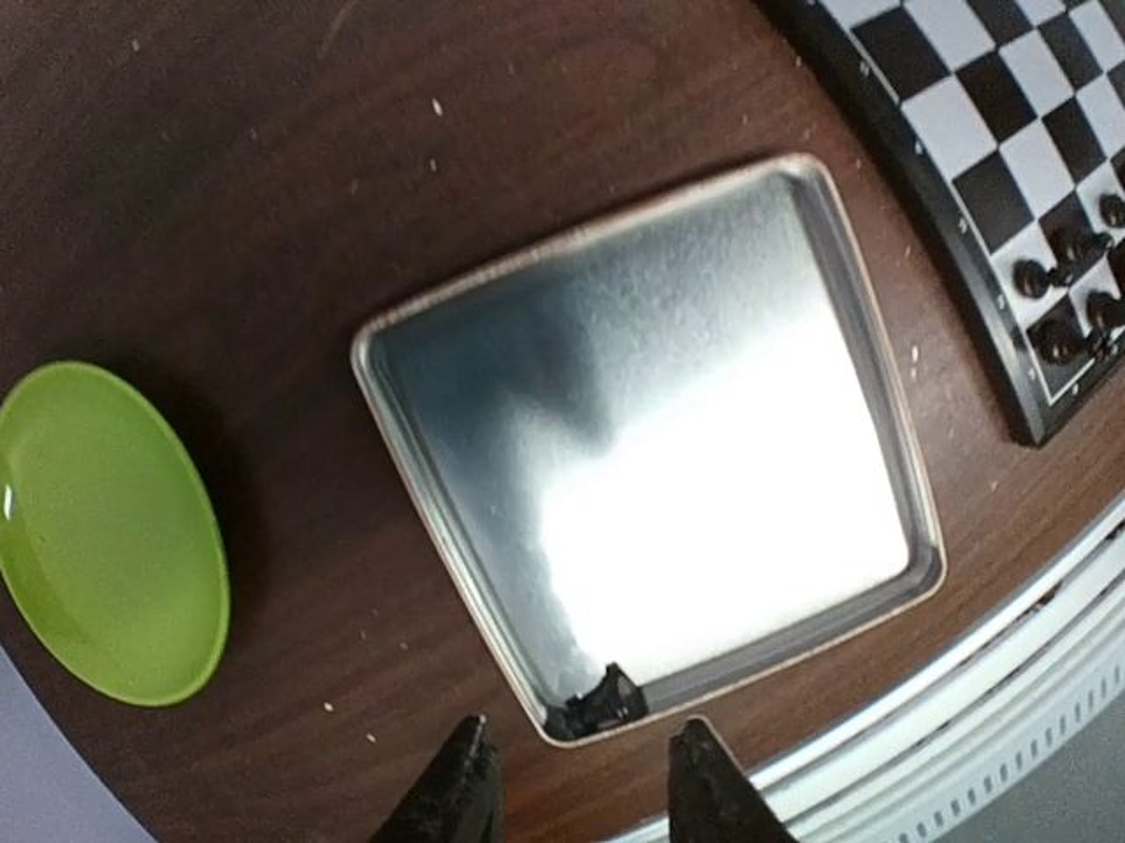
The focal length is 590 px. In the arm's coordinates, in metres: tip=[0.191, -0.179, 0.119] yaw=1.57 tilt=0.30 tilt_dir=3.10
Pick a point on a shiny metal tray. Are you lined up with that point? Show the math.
Shiny metal tray: pixel (645, 425)
Spot straight below the gripper: (580, 548)
Gap right in the picture ≈ 0.021 m
Gap up in the picture ≈ 0.043 m
Picture right, in the arm's axes = (cos(yaw), sin(yaw)) = (cos(1.57), sin(1.57)) = (0.001, 1.000)
Picture up, in the arm's axes = (-sin(yaw), cos(yaw)) = (-1.000, 0.001)
Move = gap right × picture right + gap up × picture up = 0.021 × (0.001, 1.000) + 0.043 × (-1.000, 0.001) = (-0.043, 0.021) m
Target = tip + move = (0.191, -0.179) + (-0.043, 0.021) = (0.148, -0.158) m
Length of the move = √((-0.043)² + 0.021²) = 0.048 m
Lined up (within 0.02 m)? 0.048 ≥ 0.02, so no
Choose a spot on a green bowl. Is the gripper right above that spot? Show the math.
Green bowl: pixel (111, 545)
Spot straight below the gripper: (580, 548)
Gap right in the picture ≈ -0.203 m
Gap up in the picture ≈ -0.007 m
Picture right, in the arm's axes = (cos(yaw), sin(yaw)) = (cos(1.57), sin(1.57)) = (0.001, 1.000)
Picture up, in the arm's axes = (-sin(yaw), cos(yaw)) = (-1.000, 0.001)
Move = gap right × picture right + gap up × picture up = -0.203 × (0.001, 1.000) + (-0.007) × (-1.000, 0.001) = (0.007, -0.203) m
Target = tip + move = (0.191, -0.179) + (0.007, -0.203) = (0.198, -0.382) m
Length of the move = √(0.007² + (-0.203)²) = 0.203 m
Lined up (within 0.02 m)? 0.203 ≥ 0.02, so no
